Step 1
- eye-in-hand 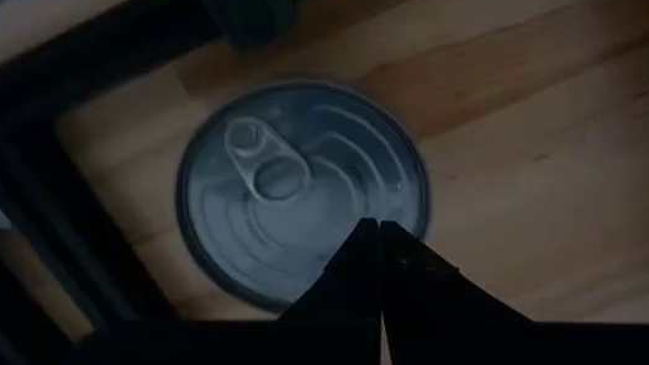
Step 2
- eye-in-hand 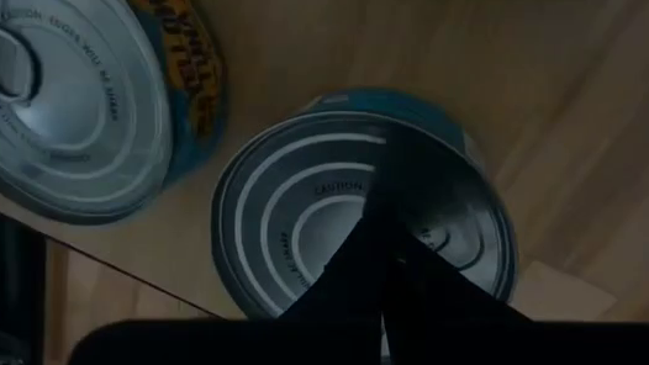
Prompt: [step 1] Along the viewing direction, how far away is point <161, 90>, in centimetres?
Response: roughly 15.0 centimeters

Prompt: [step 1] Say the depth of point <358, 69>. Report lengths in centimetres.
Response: roughly 14.5 centimeters

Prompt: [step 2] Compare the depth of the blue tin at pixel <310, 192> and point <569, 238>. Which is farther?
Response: point <569, 238>

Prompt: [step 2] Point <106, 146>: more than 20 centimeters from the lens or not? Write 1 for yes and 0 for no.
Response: 0

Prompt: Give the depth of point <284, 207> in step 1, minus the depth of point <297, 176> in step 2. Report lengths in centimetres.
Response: 2.9 centimeters

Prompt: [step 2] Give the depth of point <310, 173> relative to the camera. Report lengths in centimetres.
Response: roughly 11.0 centimeters

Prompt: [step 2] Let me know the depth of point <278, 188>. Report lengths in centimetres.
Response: roughly 11.4 centimeters

